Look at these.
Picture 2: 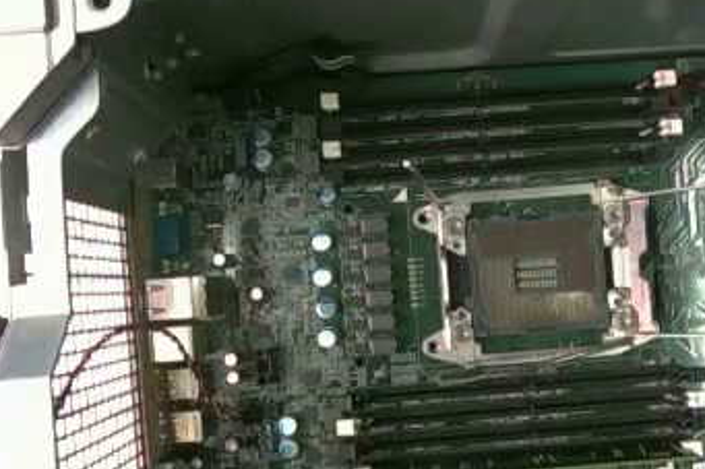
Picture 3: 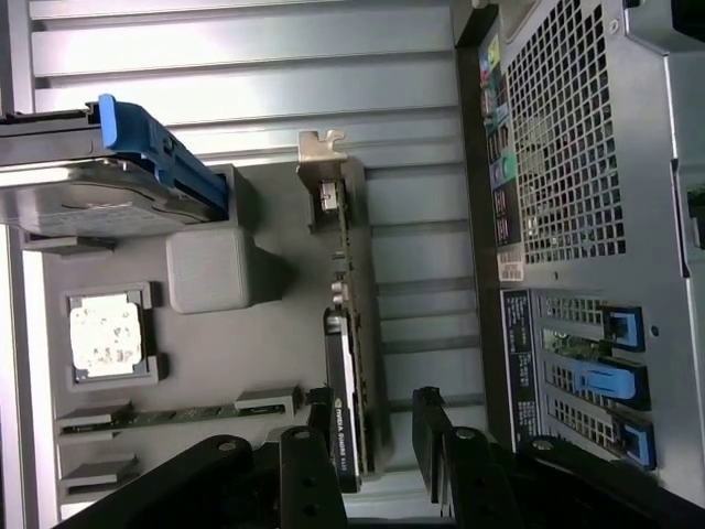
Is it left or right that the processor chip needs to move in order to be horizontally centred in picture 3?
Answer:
Right.
